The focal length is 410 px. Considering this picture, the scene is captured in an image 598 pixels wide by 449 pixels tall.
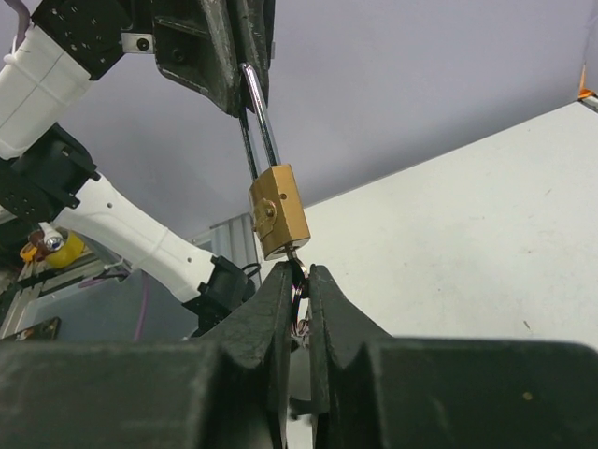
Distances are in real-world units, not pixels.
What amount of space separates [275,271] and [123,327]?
28.49 inches

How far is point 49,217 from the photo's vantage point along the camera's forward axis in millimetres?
452

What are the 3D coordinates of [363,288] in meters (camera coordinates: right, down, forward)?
(0.104, 0.103, 0.652)

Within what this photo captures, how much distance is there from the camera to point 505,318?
0.54m

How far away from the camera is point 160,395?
3.1cm

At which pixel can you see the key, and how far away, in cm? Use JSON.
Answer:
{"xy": [297, 273], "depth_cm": 13.9}

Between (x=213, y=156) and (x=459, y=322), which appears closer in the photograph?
(x=459, y=322)

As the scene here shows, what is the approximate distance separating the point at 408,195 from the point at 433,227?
97 millimetres

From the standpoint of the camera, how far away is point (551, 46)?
75.6cm

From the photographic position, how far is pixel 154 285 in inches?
32.25

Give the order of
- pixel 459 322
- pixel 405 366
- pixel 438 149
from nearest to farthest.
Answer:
pixel 405 366, pixel 459 322, pixel 438 149

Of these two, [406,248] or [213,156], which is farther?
[213,156]

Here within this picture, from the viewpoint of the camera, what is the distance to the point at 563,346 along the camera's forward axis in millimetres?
34

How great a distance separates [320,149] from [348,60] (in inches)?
6.99

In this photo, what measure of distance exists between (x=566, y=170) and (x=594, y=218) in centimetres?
11.9

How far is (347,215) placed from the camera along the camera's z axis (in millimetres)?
783

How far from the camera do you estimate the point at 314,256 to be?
73.6 cm

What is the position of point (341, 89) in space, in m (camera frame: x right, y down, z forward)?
(0.078, -0.245, 0.734)
